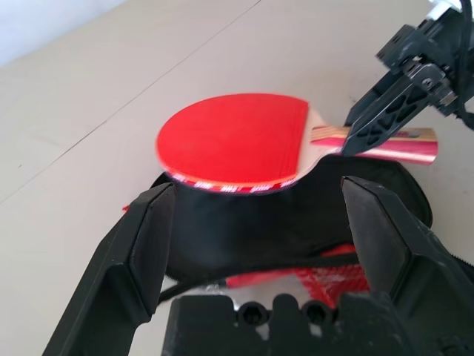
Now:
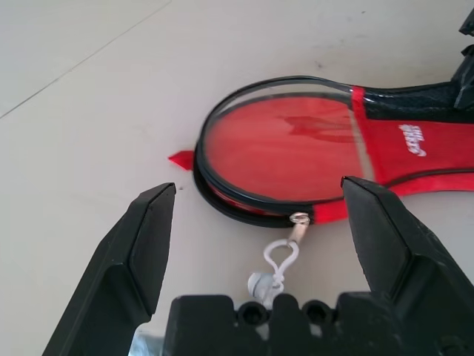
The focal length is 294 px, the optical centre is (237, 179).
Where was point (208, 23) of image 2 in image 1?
[237, 64]
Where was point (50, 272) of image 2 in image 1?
hidden
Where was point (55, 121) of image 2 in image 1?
[104, 159]
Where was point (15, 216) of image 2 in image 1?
[70, 246]
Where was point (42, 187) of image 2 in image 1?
[92, 219]
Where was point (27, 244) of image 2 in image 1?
[79, 271]
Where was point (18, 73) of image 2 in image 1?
[73, 117]
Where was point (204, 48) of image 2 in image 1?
[234, 87]
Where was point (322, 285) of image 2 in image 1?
hidden
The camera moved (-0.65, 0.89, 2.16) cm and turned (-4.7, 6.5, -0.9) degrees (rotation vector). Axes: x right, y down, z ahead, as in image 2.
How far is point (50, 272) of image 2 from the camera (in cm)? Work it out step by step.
In image 1: hidden, so can't triangulate
Depth by eye: about 24.2 cm
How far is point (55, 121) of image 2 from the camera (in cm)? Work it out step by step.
In image 1: (104, 159)
Lens distortion: small
Corrected for the turn = (104, 159) rotated by (4.7, -6.5, 0.9) degrees = (60, 130)
Shift in y = 130 - 121 = 9 px, too small to triangulate
Depth by eye: about 37.2 cm
